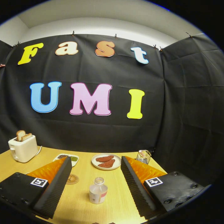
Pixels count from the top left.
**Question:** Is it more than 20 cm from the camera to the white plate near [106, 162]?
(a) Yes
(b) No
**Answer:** a

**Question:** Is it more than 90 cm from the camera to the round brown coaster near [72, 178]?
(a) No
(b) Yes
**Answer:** a

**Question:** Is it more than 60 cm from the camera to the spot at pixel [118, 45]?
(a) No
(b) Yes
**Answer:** b

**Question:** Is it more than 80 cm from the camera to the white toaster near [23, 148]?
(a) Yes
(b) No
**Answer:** b

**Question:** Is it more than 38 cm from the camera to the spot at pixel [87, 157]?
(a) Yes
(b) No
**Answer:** a

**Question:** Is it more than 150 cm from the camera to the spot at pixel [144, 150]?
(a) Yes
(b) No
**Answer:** b

